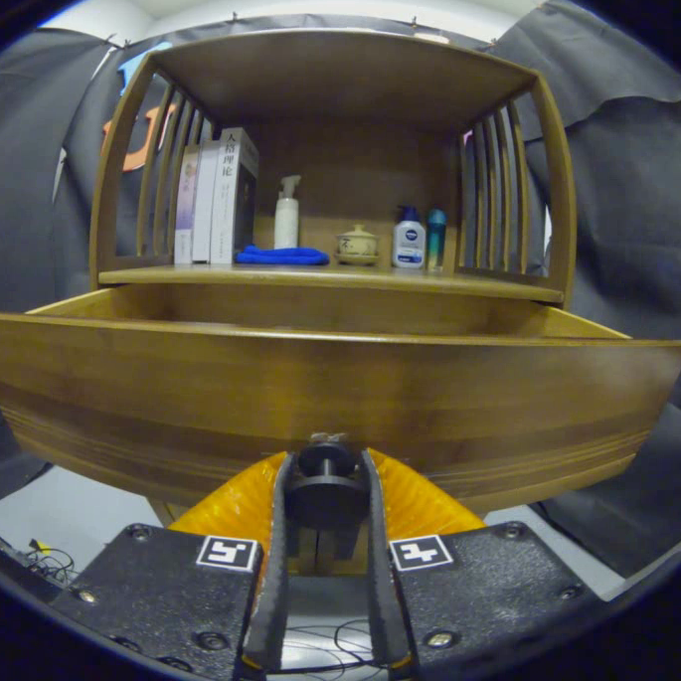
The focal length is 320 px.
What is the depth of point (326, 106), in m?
0.473
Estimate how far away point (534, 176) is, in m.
0.796
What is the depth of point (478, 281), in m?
0.355
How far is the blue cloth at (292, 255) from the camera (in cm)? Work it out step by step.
Physical span ≈ 14.2 cm
Endpoints: (239, 254), (328, 257)
Span in pixels = √((328 - 239)² + (257 - 254)²) = 89 px
Distance = focal length · physical span / span in pixels = 320 · 14.2 / 89 = 51.1 cm
